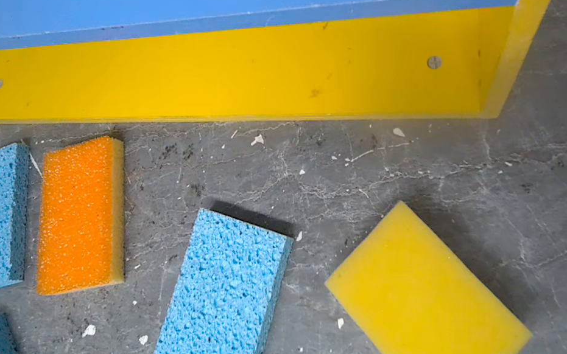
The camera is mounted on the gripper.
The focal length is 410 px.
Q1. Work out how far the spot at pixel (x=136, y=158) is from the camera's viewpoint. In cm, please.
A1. 37.0

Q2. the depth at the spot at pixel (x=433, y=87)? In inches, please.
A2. 11.0

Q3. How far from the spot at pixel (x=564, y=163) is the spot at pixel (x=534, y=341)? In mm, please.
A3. 105

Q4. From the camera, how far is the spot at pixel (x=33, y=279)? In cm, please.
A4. 38.3

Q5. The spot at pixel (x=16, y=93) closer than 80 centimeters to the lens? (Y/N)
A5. Y

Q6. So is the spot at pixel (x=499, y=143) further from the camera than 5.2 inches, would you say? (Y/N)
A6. Y

